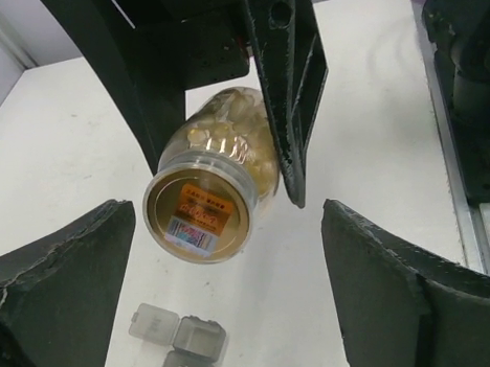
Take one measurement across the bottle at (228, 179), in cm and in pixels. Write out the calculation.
True size ≈ 4.5 cm
Endpoints: (169, 143), (268, 204)
Size in the image = sqrt((268 - 169)^2 + (204 - 143)^2) = 116 px
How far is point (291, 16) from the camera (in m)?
0.151
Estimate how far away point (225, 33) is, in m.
0.194
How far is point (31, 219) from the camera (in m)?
0.522
